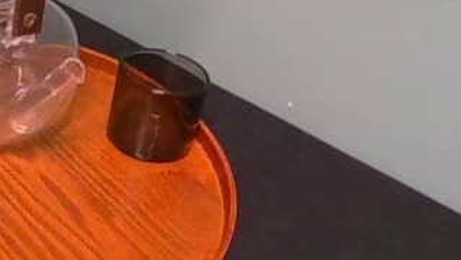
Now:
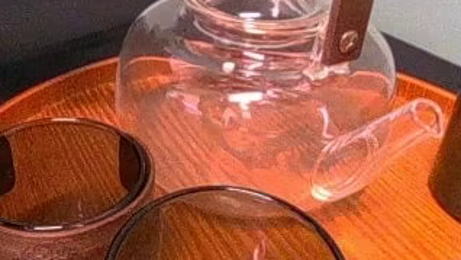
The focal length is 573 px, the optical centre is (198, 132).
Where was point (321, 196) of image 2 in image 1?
[19, 130]
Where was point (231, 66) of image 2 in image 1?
out of view
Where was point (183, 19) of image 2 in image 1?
out of view
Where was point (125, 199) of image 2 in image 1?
out of view
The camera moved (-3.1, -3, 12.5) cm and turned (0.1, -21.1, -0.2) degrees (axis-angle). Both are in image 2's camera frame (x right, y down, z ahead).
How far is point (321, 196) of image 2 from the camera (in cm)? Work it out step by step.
Match in image 1: (19, 130)
Lens distortion: small
Without the rotation = (19, 130) rotated by (-0.1, 21.1, 0.2) degrees = (236, 131)
Disparity in x = 236 - 321 = -85 px
Pixels from centre = 236 - 198 = 38 px
Depth = (focal length × move right - pixels from centre × move ahead) / disparity = (573 × (-3.1) - 38 × 12.5) / (-85) = (-1776.3 - 475) / (-85) = -2251.3 / (-85) = 26.5 cm
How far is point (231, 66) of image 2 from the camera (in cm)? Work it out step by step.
Match in image 1: out of view, so can't triangulate
Depth ≈ 25.0 cm
